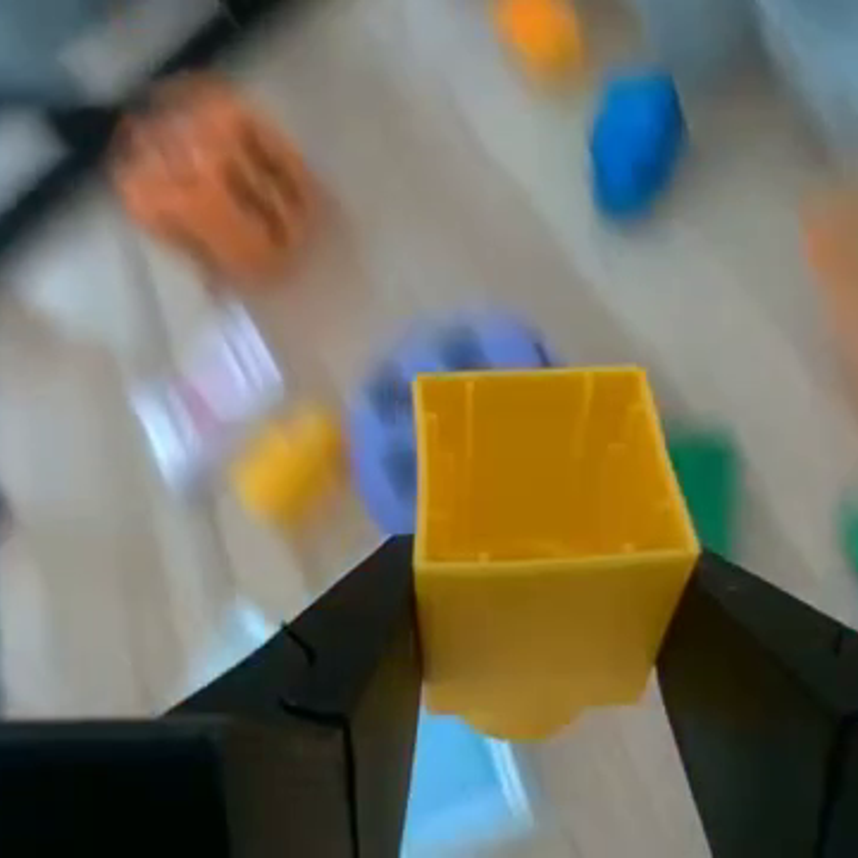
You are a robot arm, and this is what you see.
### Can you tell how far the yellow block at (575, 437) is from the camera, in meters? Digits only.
0.106

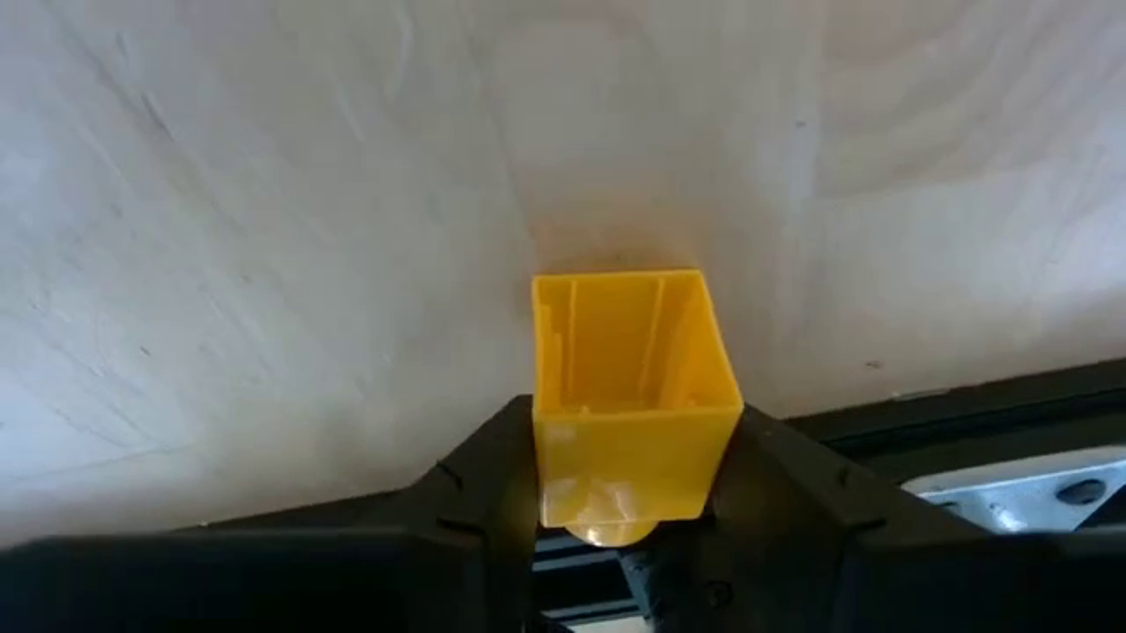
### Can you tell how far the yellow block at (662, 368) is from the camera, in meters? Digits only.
0.110

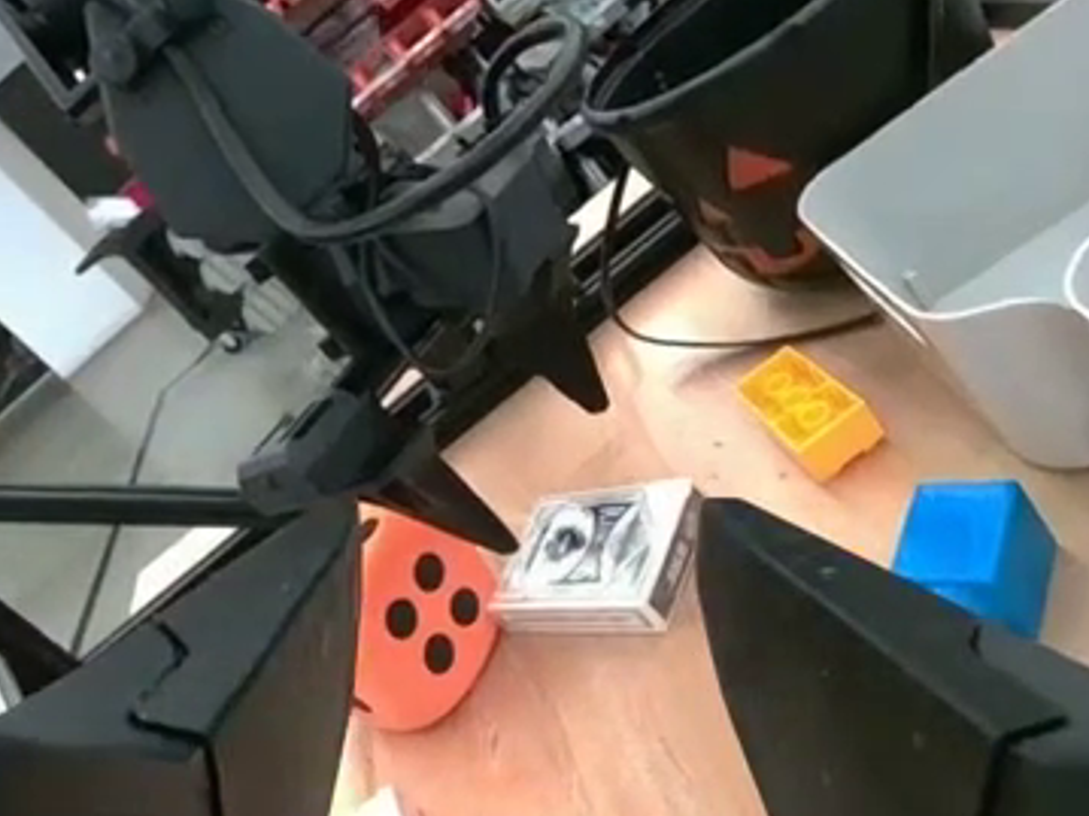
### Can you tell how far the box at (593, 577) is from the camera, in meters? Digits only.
0.415

